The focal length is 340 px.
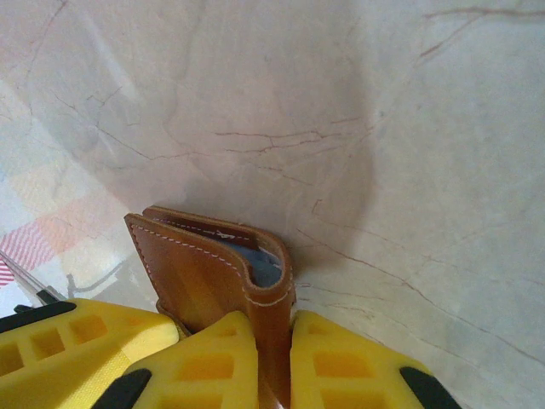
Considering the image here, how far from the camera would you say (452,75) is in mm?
48

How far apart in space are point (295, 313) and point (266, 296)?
0.02m

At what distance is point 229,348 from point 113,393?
23 millimetres

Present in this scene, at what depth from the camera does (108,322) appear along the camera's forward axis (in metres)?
0.12

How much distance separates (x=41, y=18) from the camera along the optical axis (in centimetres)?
11.0

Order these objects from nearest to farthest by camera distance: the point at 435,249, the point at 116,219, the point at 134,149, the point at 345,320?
1. the point at 435,249
2. the point at 345,320
3. the point at 134,149
4. the point at 116,219

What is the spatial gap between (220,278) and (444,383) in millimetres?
60

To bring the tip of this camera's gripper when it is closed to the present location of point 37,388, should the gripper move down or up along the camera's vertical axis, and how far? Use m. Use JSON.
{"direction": "down", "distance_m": 0.017}

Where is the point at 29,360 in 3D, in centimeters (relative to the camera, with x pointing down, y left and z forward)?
(4.6, 7.1, 9.8)

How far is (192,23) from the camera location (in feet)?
0.24

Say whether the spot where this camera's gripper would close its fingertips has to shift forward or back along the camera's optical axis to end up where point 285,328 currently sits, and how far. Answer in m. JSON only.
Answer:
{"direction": "back", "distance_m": 0.018}

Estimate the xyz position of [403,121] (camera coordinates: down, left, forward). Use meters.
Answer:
(-0.014, -0.023, 0.056)

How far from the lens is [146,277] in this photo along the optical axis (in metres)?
0.17

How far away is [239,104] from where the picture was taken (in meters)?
0.08

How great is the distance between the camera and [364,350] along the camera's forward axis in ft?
0.23

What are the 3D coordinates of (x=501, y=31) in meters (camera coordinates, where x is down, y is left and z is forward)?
(-0.022, -0.030, 0.043)

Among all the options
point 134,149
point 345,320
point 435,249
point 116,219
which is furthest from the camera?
point 116,219

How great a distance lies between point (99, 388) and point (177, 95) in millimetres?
99

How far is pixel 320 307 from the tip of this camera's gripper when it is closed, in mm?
15

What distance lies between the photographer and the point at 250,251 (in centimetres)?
9.2

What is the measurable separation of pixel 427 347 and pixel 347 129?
0.05m

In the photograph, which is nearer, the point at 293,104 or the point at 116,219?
the point at 293,104

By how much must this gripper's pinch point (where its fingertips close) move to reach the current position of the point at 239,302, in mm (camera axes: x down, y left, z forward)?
(-10, 9, -6)

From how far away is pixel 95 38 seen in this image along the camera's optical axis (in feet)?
0.32

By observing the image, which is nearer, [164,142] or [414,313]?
[414,313]

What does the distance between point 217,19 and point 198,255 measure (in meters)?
0.06
